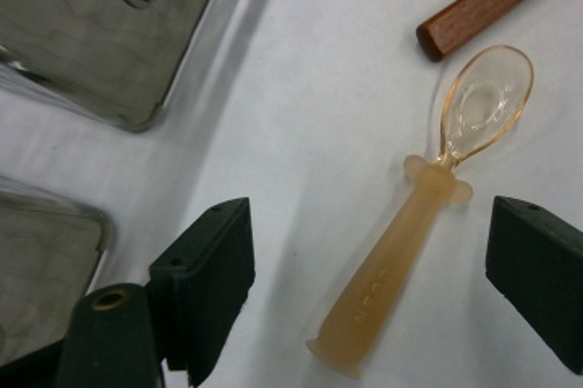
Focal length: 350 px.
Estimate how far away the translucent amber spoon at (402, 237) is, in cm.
13.9
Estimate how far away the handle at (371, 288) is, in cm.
12.5
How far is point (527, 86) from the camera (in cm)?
14.4
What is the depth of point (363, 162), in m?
0.14
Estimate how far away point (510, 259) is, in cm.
8.9
